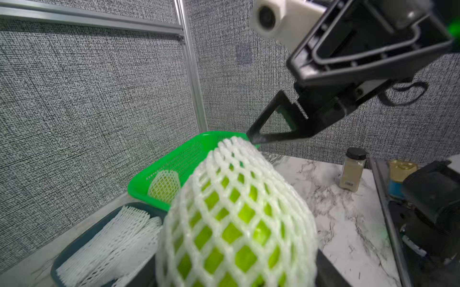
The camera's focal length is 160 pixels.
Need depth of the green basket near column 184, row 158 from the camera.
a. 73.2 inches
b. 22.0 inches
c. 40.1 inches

b

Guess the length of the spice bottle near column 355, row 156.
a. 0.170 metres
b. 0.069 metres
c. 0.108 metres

c

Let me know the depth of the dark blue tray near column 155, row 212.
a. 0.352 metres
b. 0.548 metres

a

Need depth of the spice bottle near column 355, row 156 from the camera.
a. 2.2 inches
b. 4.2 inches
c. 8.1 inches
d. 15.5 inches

d

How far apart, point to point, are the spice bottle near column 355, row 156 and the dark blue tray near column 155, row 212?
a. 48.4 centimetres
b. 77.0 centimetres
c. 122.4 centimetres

a

